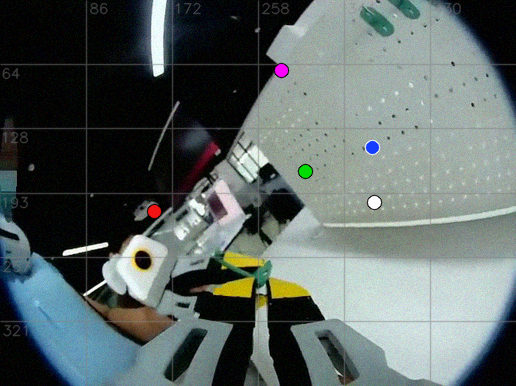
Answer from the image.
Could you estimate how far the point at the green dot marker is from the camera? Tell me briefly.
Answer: 0.382 m.
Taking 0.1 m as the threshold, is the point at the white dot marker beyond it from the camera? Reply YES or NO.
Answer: YES
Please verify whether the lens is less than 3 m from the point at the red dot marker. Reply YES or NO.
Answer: NO
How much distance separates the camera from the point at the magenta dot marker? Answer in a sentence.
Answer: I'd estimate 0.227 m.
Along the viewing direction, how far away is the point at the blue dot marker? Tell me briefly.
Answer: Maybe 0.216 m.
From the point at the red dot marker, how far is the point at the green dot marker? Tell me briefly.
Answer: Straight line: 5.935 m.
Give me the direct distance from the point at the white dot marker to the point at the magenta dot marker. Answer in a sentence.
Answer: The distance is about 0.298 m.
